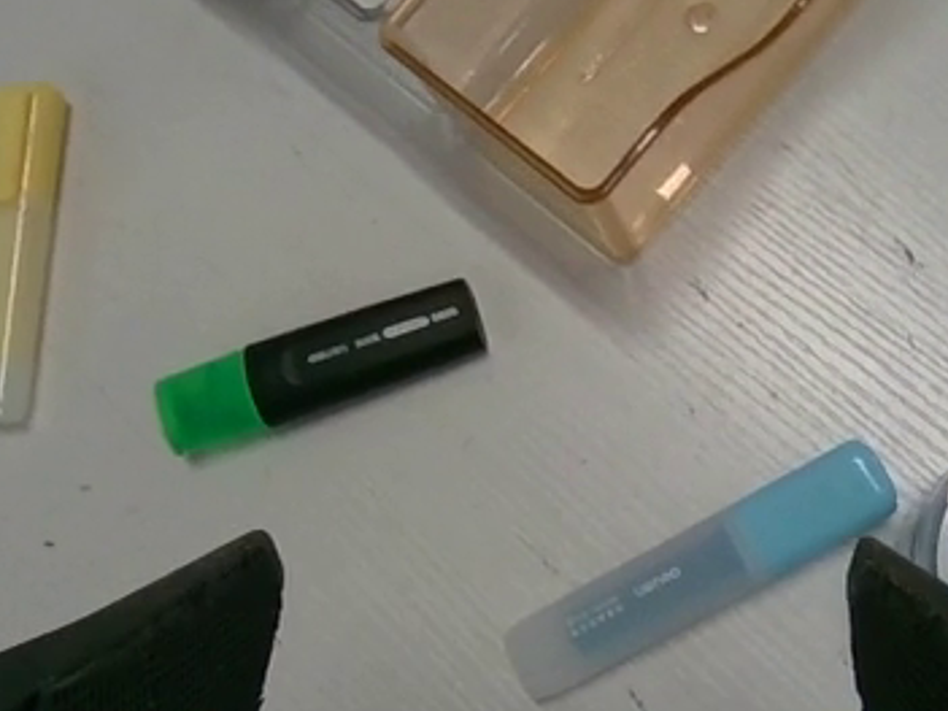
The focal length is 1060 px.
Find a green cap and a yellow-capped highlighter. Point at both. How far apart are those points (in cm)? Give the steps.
Green cap: at (206, 401), depth ≈ 32.7 cm
Yellow-capped highlighter: at (31, 114), depth ≈ 35.8 cm
Gap across the image ≈ 12.3 cm
Depth gap = 35.8 - 32.7 = 3.1 cm
Straight-line distance = √(gap across the image² + depth gap²) = √(12.3² + 3.1²) = 12.7 cm
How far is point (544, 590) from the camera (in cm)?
31.6
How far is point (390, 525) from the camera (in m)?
0.33
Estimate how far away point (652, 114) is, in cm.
33.2
